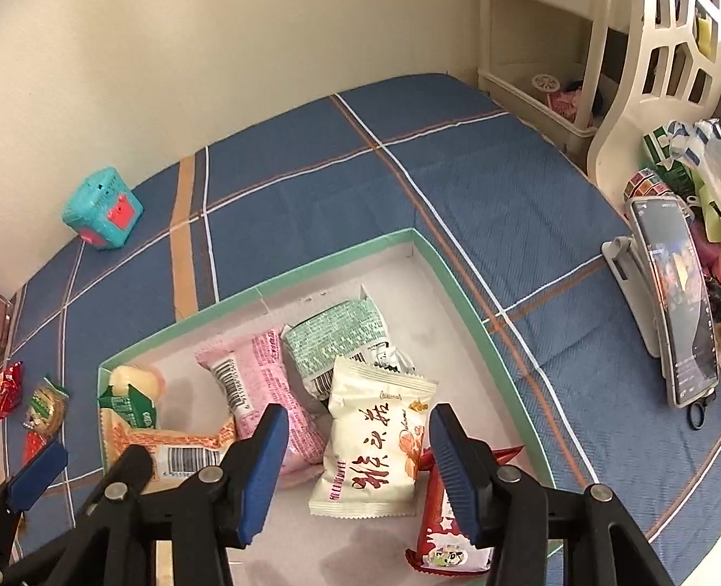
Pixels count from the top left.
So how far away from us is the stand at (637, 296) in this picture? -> 21.0cm
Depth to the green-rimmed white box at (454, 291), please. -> 21.3cm
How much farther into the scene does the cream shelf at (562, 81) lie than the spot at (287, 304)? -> 18.3cm
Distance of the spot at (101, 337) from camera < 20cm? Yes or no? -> no
